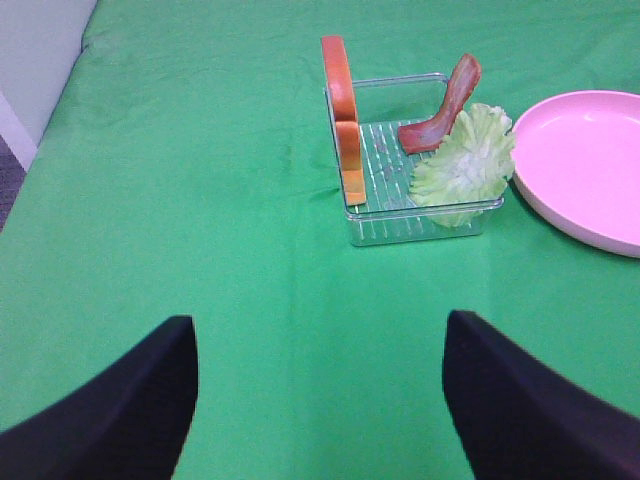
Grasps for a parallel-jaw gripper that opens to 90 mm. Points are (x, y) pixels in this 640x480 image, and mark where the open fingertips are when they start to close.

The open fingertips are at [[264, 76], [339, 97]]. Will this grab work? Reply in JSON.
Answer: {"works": false, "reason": "finger_hits_object"}

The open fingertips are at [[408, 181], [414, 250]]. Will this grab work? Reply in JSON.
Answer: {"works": true}

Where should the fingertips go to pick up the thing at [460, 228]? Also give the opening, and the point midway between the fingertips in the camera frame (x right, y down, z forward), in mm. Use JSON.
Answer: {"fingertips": [[414, 150], [518, 162]], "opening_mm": 90, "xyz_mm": [132, -55, 443]}

